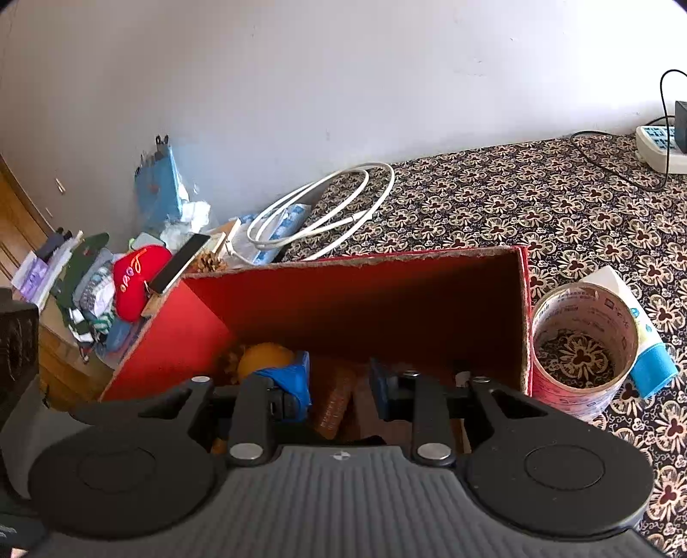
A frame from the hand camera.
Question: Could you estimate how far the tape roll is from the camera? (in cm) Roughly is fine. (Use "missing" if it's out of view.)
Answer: about 20 centimeters

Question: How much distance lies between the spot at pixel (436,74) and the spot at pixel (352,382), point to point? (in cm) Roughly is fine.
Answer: about 45 centimeters

